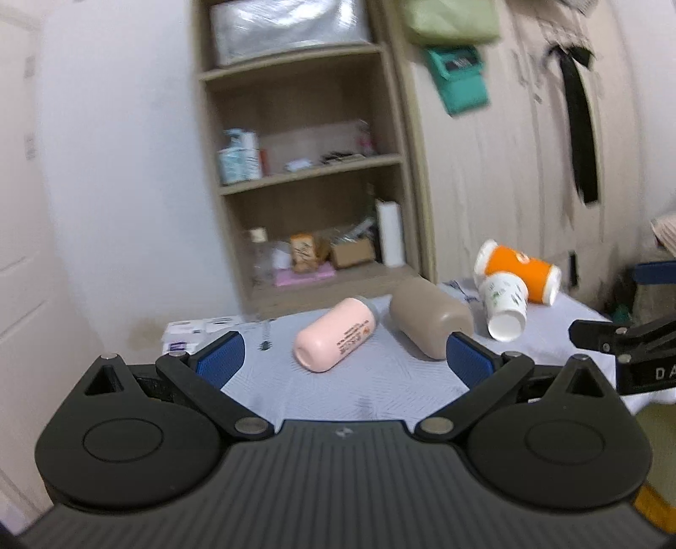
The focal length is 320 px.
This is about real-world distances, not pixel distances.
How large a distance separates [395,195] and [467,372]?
32.14 inches

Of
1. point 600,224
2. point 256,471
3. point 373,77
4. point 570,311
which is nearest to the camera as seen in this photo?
point 256,471

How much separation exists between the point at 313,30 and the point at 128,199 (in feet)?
2.932

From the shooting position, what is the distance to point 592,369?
0.230 ft

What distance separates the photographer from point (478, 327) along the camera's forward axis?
0.406 meters

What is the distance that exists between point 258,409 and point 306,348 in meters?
0.094

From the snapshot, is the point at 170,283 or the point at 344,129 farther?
the point at 170,283

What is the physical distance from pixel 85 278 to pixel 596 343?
5.039 ft

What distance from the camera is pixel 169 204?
1023 mm

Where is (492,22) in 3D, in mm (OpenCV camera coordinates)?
(355, -560, 515)

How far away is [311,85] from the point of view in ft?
3.018

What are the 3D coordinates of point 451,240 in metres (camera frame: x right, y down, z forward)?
(0.286, -0.051, 0.783)

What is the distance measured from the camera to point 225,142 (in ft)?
2.628

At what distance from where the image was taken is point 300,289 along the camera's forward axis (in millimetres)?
869

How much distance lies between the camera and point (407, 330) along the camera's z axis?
38.6 centimetres

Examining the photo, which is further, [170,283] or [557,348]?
[170,283]

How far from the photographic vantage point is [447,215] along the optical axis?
29.93 inches

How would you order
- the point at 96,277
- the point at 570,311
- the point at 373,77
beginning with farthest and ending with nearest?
1. the point at 96,277
2. the point at 373,77
3. the point at 570,311

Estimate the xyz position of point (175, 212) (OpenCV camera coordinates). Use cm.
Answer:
(-61.2, -17.6, 103.6)

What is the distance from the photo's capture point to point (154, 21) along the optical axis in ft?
2.577

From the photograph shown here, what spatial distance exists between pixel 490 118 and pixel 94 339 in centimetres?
171.8

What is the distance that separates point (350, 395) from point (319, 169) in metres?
0.568

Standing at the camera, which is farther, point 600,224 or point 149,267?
point 149,267
